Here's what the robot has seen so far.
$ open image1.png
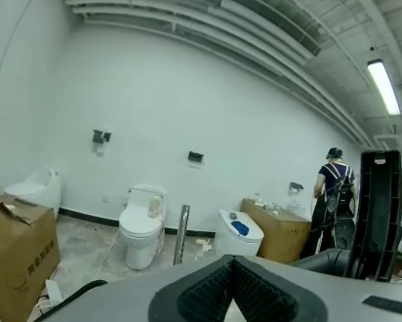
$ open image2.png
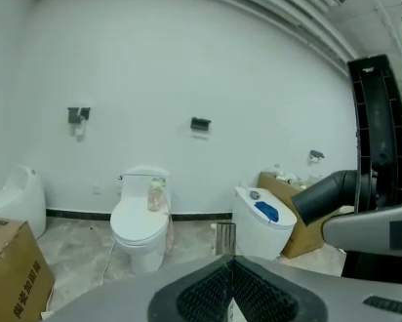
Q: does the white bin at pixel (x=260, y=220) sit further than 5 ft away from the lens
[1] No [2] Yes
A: [1] No
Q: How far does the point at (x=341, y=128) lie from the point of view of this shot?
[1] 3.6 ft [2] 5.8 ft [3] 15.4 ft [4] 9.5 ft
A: [2] 5.8 ft
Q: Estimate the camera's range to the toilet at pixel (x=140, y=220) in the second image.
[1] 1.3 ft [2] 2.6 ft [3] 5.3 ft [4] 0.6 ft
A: [2] 2.6 ft
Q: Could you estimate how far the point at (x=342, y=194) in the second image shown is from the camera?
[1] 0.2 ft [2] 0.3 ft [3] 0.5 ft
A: [2] 0.3 ft
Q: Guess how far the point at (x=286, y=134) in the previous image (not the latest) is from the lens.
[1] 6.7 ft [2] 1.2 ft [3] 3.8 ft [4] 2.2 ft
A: [1] 6.7 ft
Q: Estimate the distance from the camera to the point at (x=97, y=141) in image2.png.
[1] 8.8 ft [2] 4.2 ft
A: [2] 4.2 ft
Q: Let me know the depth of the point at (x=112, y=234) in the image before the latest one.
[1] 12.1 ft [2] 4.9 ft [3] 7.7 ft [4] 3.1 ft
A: [2] 4.9 ft
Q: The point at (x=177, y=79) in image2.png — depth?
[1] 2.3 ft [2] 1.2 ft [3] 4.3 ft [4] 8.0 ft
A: [3] 4.3 ft
